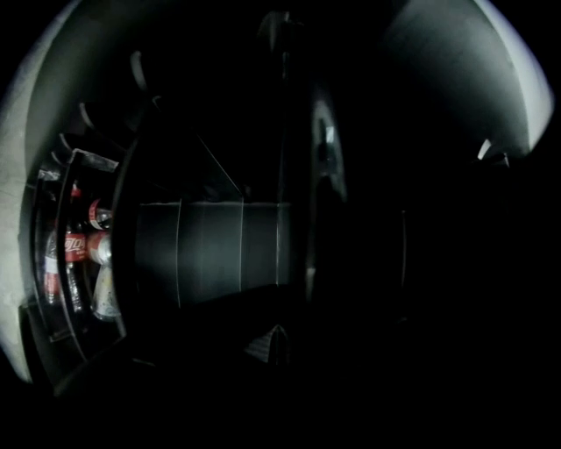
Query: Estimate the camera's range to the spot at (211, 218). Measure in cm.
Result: 25.1 cm
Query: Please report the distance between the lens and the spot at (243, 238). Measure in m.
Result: 0.254 m
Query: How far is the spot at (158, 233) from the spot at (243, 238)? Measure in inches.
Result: 8.0 in
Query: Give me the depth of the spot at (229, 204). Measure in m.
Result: 0.256 m
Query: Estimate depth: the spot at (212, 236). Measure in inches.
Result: 9.8 in
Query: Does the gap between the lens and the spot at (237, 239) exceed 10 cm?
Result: Yes
